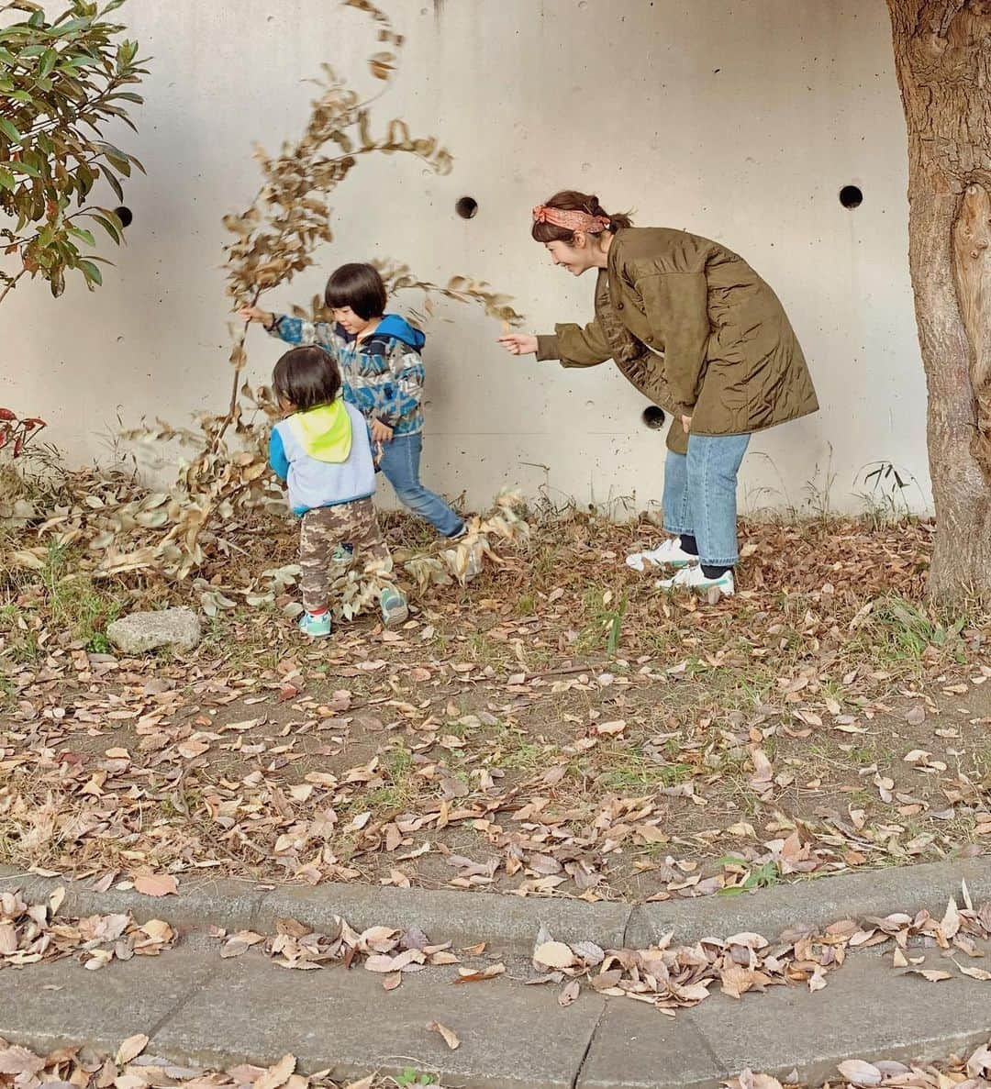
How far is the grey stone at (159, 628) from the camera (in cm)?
498.0
